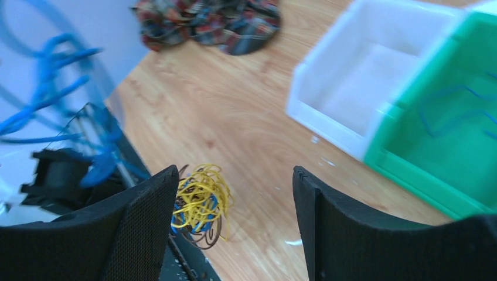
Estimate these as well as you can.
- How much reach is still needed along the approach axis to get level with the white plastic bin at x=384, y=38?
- 25 cm.
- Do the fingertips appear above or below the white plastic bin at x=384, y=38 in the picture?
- Below.
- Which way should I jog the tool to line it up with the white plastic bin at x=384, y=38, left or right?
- Right.
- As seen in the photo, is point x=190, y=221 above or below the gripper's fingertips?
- Below.
